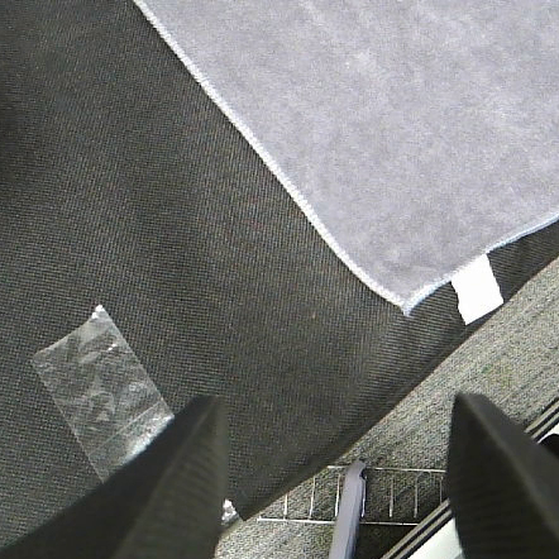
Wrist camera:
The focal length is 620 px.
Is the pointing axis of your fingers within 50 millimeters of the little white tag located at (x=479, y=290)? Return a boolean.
false
